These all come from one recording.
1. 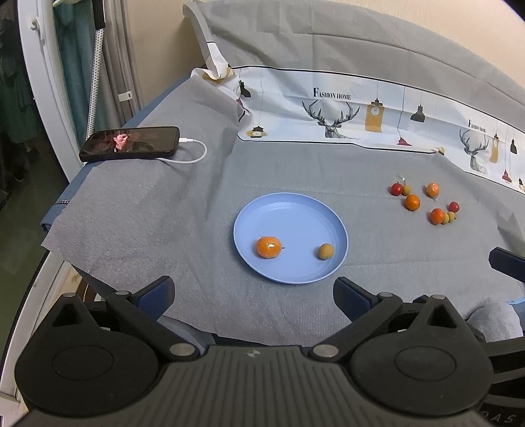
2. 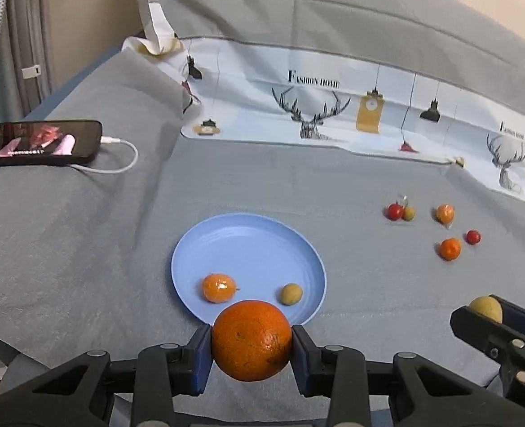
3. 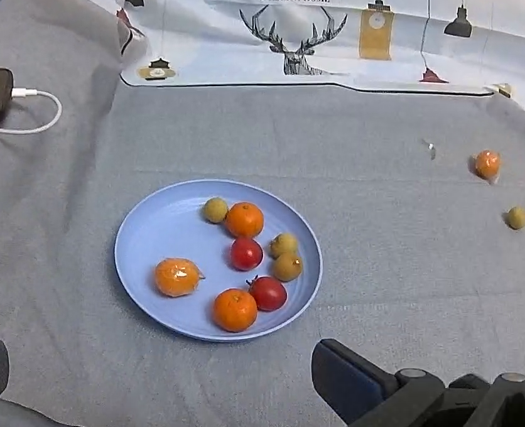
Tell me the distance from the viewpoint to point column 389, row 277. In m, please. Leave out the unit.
0.482
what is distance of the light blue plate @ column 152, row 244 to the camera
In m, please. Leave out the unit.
0.450
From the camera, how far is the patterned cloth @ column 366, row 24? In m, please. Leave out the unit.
0.780
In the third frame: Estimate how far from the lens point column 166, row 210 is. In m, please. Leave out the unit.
0.481
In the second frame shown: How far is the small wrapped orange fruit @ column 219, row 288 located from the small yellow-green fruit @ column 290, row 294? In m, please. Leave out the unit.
0.090
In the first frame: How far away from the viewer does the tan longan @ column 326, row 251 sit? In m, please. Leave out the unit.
0.391
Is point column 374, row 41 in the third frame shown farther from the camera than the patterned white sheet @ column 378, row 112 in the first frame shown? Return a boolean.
true
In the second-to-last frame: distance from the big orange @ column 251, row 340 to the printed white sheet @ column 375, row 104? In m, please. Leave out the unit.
0.776
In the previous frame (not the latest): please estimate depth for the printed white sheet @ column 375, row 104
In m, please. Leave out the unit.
0.768
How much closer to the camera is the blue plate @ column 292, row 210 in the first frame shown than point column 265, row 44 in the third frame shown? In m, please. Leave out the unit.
0.319
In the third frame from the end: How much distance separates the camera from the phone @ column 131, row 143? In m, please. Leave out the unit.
0.325
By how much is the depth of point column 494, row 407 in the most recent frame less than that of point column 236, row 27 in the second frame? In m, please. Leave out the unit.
0.576
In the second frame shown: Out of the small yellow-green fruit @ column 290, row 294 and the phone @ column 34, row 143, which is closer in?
phone
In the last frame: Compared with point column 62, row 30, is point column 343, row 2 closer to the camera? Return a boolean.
false
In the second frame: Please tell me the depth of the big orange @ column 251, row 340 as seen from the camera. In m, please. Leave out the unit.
0.122
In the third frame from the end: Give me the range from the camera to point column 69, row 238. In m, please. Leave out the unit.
0.217
